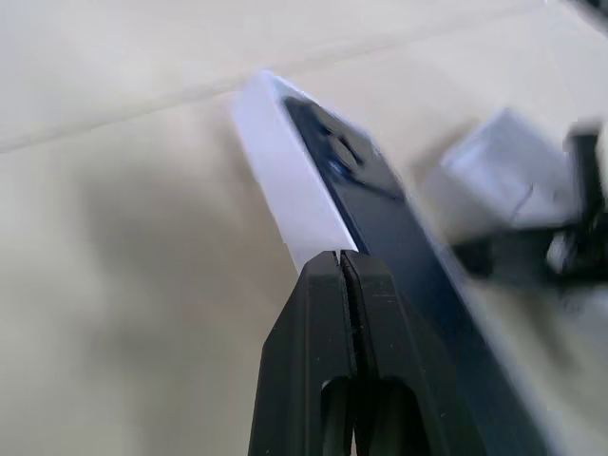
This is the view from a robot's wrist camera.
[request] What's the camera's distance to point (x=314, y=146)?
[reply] 0.118 metres
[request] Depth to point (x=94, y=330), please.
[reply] 0.135 metres
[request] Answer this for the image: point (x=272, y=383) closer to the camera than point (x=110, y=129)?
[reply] yep
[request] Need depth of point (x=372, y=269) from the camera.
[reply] 0.080 metres
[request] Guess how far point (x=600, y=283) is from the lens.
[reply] 0.154 metres
